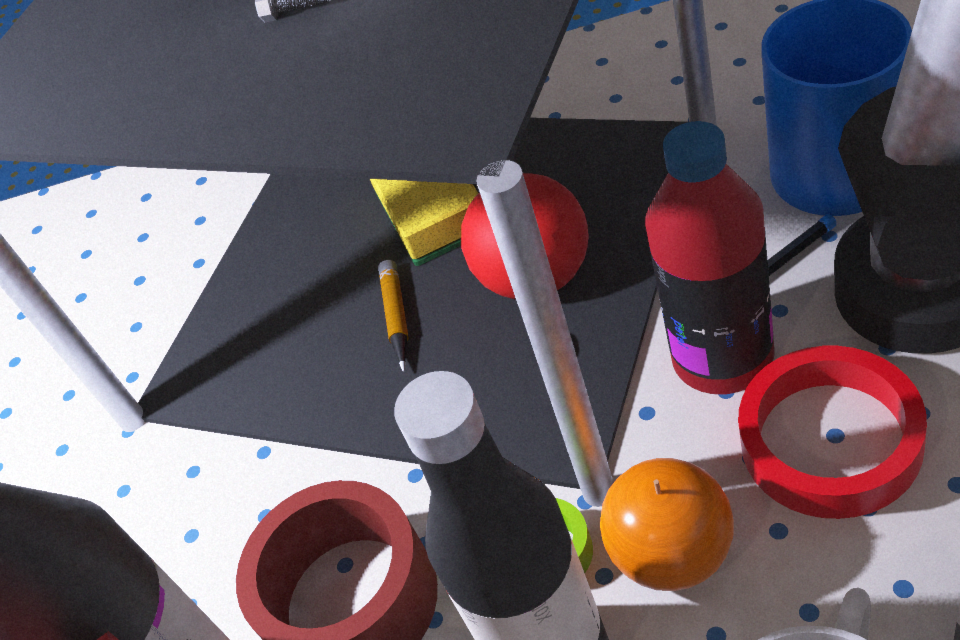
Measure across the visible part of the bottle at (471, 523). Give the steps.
Actual size ≈ 5.7 cm
Endpoints: (425, 541), (552, 493)
Size in the image = √((552 − 425)² + (541 − 493)²) = 136 px
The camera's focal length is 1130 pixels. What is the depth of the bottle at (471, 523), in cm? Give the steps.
Distance = focal length × actual size / size in the image = 1130 × 5.7 / 136 = 47.4 cm
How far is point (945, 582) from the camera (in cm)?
56.2
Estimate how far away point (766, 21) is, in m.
0.869
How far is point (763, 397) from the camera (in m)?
0.629
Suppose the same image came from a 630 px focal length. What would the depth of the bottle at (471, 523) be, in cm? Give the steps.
Distance = focal length × actual size / size in the image = 630 × 5.7 / 136 = 26.4 cm
